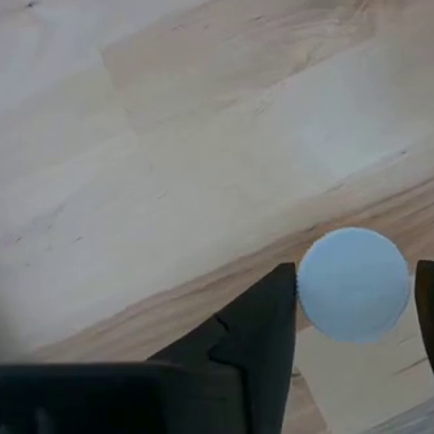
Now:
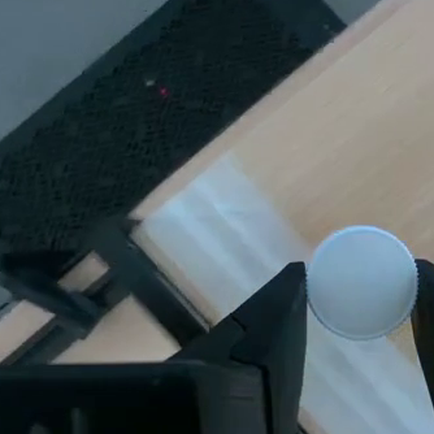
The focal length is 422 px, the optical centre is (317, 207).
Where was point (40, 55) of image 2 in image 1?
out of view
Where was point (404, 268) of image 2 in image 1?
moved
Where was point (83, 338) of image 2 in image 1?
out of view
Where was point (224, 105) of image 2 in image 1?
out of view
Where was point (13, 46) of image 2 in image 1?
out of view
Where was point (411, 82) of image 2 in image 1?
out of view
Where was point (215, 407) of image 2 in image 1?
on the gripper
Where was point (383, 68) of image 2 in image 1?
out of view
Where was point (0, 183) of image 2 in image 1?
out of view
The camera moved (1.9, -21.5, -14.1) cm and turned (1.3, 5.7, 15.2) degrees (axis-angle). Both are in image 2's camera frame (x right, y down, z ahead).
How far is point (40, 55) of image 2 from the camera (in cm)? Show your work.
In image 1: out of view, so can't triangulate
Depth by eye ≈ 110.4 cm
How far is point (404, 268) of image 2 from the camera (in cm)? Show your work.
In image 1: it moved, so can't triangulate
Depth by eye ≈ 9.8 cm
